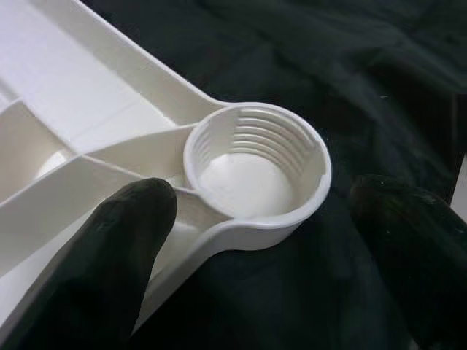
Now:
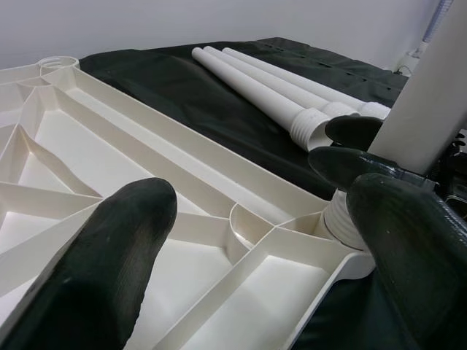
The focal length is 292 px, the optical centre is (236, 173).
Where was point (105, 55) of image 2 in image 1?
out of view
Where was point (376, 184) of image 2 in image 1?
on the gripper
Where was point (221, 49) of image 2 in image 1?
out of view
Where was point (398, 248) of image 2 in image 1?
on the gripper
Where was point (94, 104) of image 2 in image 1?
out of view
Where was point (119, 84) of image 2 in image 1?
out of view
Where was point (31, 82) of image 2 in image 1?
out of view
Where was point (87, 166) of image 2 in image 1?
out of view
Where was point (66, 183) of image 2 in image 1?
out of view
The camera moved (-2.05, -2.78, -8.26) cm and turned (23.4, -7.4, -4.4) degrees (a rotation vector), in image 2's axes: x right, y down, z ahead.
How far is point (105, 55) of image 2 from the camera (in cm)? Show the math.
In image 1: out of view, so can't triangulate
Depth by eye ≈ 45.5 cm
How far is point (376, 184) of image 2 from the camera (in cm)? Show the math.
In image 1: it moves with the camera, so can't triangulate
Depth by eye ≈ 8.5 cm
